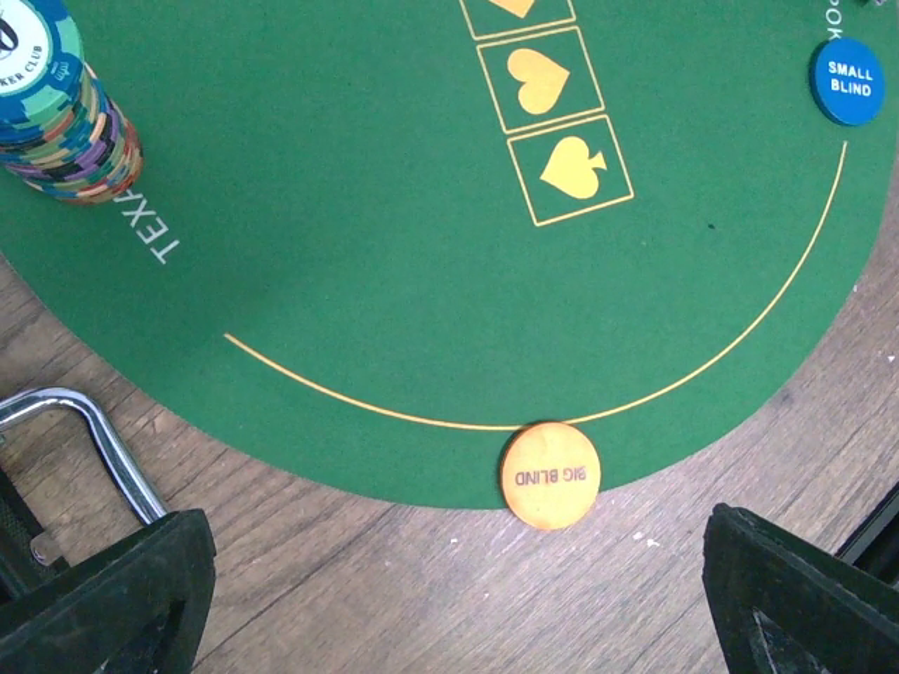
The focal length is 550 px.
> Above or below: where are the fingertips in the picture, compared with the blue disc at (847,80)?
Below
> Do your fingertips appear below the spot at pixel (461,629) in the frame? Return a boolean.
False
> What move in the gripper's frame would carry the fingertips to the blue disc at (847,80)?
Right by 21.8 centimetres; up by 7.6 centimetres; forward by 26.5 centimetres
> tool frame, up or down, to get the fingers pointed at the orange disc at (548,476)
Down
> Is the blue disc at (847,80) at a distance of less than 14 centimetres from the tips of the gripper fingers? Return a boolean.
False
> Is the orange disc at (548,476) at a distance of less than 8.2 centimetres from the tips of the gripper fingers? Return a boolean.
False
